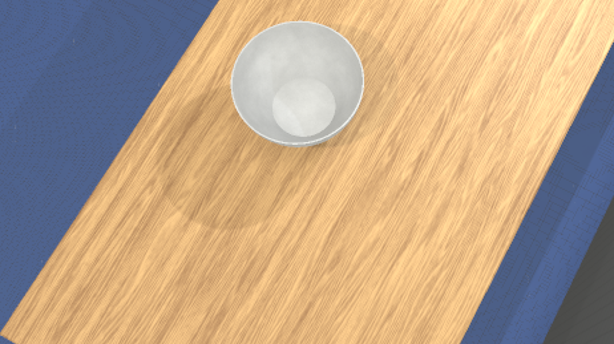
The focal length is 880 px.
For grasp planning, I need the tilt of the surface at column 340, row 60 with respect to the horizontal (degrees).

about 66 degrees

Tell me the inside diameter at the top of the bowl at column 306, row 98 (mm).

about 168 millimeters

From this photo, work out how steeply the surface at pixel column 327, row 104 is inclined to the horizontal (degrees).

about 1 degree

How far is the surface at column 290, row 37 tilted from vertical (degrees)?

about 19 degrees

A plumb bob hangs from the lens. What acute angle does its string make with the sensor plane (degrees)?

about 72 degrees

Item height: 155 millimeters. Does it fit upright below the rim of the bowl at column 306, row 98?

no

